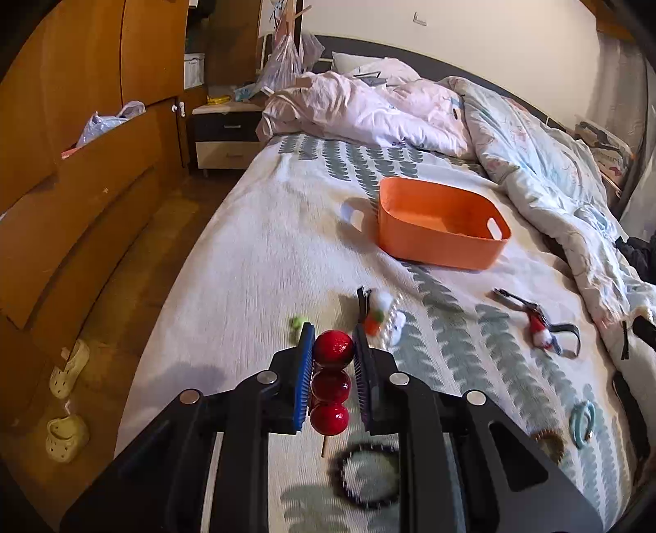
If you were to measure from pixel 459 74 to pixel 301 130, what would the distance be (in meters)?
1.199

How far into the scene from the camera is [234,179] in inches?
51.43

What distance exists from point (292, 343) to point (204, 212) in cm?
106.6

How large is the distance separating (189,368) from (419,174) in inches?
23.71

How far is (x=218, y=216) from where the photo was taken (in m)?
0.390

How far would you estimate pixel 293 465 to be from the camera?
147 mm

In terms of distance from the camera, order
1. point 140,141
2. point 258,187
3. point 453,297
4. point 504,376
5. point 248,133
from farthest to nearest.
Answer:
point 248,133 → point 140,141 → point 258,187 → point 453,297 → point 504,376

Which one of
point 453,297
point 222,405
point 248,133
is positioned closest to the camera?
point 222,405

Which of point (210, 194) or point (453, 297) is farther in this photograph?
point (210, 194)

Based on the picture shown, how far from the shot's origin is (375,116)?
61.8cm

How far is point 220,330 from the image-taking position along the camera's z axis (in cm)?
22.7

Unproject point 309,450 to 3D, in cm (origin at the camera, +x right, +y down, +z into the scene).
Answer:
(-1.5, 14.2, 15.9)

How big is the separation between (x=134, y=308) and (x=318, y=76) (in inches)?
38.27

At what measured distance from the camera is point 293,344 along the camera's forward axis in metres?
0.222

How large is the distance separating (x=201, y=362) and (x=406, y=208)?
377 mm

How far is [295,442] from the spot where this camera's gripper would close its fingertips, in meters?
0.108

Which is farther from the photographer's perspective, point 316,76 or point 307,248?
point 316,76

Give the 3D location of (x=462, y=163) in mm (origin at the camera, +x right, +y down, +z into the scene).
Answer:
(443, -347, 709)

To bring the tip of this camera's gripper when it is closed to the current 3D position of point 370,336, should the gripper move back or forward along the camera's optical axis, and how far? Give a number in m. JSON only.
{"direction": "forward", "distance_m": 0.077}

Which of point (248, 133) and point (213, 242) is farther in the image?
point (248, 133)

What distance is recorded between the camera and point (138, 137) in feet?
1.911

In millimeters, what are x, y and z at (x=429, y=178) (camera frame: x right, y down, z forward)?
(248, -219, 564)

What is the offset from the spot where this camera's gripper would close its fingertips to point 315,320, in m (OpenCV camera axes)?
(-0.014, 0.017, 0.114)

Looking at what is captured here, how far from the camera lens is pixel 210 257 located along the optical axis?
0.996 ft

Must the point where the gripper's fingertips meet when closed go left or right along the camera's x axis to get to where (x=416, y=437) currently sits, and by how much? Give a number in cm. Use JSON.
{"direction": "right", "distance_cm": 2.1}

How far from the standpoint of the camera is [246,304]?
9.86 inches

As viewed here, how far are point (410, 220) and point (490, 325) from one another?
0.222 metres
